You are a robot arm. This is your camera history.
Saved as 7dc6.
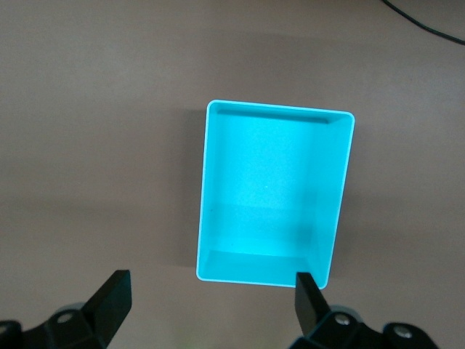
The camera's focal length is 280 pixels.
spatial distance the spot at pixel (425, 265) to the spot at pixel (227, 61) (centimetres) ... 61
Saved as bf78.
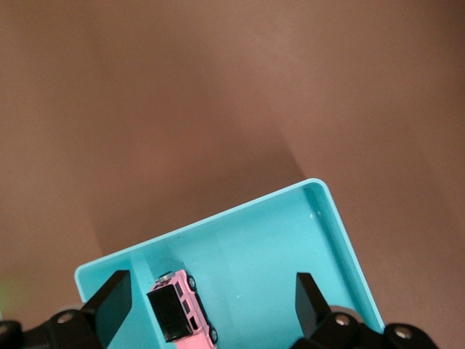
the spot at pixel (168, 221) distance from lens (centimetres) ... 42
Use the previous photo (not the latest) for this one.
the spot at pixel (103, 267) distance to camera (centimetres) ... 62
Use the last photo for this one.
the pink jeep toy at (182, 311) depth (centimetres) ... 36
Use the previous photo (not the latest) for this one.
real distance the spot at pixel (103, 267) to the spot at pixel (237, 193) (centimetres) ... 34
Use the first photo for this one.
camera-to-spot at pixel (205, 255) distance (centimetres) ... 55
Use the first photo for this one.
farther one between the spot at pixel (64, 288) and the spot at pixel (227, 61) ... spot at pixel (64, 288)
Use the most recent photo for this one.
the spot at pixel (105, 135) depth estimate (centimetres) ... 45
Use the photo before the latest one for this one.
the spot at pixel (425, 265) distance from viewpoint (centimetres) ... 61
